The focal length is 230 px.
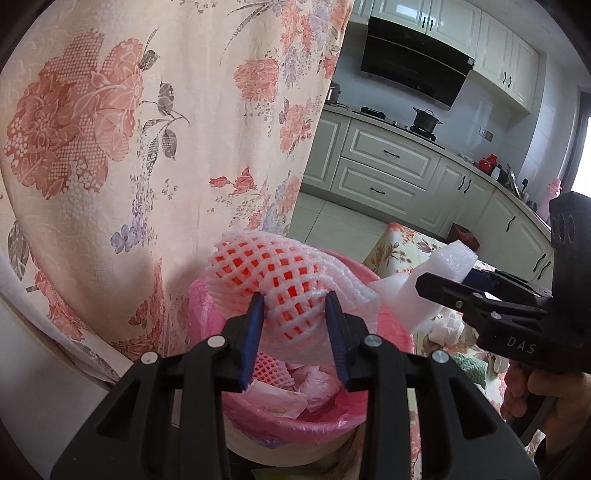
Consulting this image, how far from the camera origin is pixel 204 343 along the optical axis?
0.253 ft

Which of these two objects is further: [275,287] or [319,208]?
[319,208]

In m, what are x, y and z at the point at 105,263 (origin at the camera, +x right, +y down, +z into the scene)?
(-0.125, 0.013, 0.113)

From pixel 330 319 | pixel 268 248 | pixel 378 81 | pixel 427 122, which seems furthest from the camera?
pixel 378 81

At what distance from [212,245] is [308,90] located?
0.388 metres

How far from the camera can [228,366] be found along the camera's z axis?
0.070m

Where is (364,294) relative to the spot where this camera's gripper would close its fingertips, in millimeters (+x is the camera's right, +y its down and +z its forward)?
(42, -4, 1)

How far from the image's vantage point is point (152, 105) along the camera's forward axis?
0.131 metres

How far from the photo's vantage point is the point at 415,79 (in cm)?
138.6

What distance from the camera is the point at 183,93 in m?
0.159

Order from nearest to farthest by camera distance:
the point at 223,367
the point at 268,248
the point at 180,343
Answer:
1. the point at 223,367
2. the point at 268,248
3. the point at 180,343

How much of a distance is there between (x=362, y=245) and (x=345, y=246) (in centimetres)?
14.6

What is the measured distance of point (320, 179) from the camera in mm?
1831

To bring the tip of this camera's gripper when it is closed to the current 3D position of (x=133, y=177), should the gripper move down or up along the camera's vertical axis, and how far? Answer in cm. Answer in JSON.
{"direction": "up", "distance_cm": 8.0}

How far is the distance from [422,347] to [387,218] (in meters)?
1.662

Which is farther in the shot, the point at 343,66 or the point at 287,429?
the point at 343,66

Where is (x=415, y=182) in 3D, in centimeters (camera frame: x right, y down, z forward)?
(94.9, -47.5, 156.1)

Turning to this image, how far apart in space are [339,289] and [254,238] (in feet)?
0.189

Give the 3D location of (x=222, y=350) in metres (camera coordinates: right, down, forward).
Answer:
(-0.026, 0.039, 0.074)

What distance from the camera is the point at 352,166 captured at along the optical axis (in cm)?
167.4

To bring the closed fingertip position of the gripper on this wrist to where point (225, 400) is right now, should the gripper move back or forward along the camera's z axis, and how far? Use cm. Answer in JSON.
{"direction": "forward", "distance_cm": 2.0}

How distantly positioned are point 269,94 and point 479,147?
2396mm

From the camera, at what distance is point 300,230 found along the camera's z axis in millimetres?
1527

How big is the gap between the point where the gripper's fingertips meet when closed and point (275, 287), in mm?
23

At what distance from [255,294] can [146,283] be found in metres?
0.112

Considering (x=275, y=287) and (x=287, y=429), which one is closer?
(x=275, y=287)

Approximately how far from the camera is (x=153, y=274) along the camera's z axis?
0.578ft
